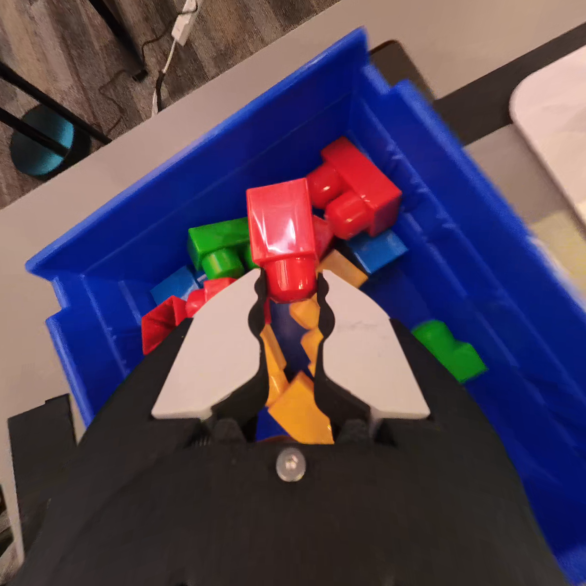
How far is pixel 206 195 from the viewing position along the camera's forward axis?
154 mm

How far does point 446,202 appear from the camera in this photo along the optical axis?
12.0 centimetres

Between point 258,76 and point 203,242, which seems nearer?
point 203,242

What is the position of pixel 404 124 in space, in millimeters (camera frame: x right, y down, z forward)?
(54, -81, 118)

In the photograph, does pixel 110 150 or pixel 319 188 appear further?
pixel 110 150

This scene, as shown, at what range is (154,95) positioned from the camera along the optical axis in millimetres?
1106

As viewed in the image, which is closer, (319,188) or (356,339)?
(356,339)

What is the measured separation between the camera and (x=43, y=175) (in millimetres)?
1148

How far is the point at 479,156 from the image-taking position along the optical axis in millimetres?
200

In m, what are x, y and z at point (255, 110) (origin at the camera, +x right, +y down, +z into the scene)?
(-0.019, -0.091, 0.122)

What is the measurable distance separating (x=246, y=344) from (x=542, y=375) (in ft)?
0.48

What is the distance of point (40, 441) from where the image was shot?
0.24 m

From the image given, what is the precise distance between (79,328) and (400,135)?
0.20 metres

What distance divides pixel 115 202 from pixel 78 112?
5.626 feet

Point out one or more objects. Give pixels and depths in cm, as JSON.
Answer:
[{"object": "red block", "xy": [280, 222], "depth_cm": 12.0}, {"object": "bin", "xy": [190, 190], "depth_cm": 14.5}]

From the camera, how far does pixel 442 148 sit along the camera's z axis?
106 mm

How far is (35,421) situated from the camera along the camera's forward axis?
0.794ft

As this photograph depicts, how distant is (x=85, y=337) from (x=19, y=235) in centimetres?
23.9
